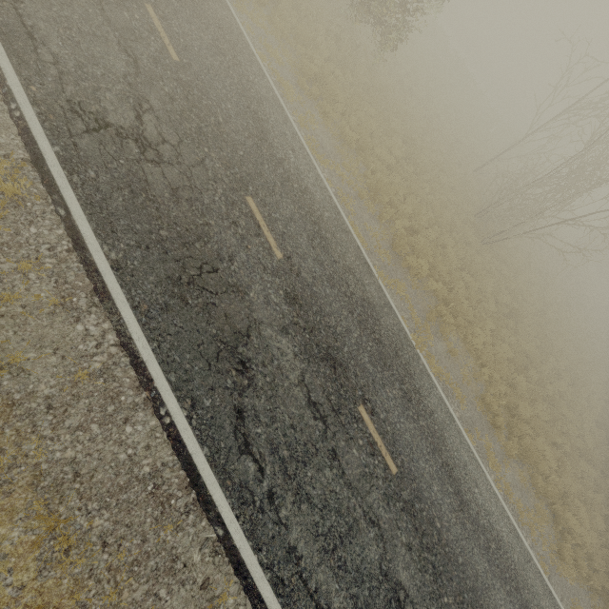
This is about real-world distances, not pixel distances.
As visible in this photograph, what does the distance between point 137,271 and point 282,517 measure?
507 cm

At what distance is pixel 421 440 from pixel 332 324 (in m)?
4.02

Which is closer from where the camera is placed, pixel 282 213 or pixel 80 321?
pixel 80 321

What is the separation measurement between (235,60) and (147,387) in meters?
10.1

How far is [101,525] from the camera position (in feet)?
13.6

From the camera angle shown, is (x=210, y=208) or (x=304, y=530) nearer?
(x=304, y=530)

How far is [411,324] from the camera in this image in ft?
34.5

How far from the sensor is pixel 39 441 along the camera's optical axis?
402 cm

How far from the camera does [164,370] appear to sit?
203 inches

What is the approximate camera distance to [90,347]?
15.7 feet

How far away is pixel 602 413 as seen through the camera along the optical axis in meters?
20.0

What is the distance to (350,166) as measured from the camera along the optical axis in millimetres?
11859

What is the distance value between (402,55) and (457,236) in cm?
1698

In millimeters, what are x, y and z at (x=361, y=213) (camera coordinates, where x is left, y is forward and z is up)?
(-2085, 11211, 3346)

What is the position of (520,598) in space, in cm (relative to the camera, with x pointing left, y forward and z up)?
(-595, 838, -807)

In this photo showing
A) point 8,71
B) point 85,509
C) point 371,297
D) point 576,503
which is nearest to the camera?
point 85,509

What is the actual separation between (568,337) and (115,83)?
2886 centimetres

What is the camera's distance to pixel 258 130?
8906mm

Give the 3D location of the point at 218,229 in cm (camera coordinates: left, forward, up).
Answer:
(191, 675, 166)

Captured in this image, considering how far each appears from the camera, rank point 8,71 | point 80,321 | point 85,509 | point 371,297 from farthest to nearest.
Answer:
point 371,297
point 8,71
point 80,321
point 85,509

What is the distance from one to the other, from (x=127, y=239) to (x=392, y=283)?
8210 mm

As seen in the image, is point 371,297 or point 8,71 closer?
point 8,71

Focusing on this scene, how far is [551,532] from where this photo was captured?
436 inches
